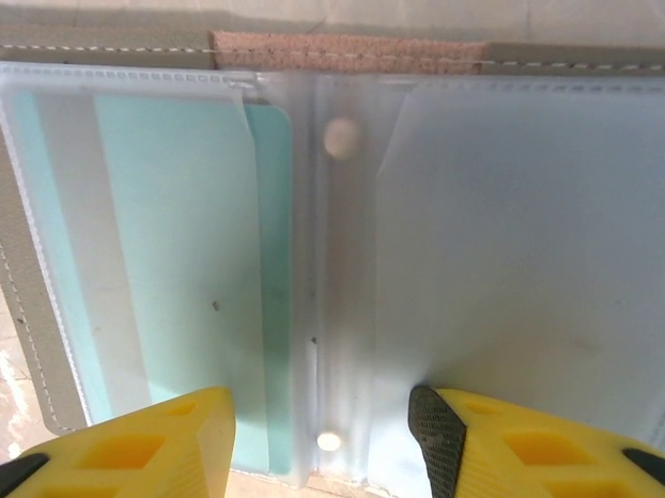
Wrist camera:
- further back: the point at (570, 182) or the point at (327, 452): the point at (327, 452)
- the teal-green card at (169, 259) range from camera: 9cm
- the point at (183, 168) depth (from camera): 8cm
- the point at (380, 22)–the point at (183, 168) distance: 4cm
- depth to the open card holder at (543, 259): 7cm
